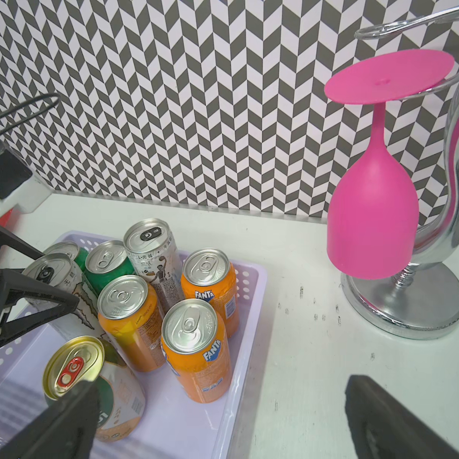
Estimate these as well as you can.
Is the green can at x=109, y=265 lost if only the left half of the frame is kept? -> no
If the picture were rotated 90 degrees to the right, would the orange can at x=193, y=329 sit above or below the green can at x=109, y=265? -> below
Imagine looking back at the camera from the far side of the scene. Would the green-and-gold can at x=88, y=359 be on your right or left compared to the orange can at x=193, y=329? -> right
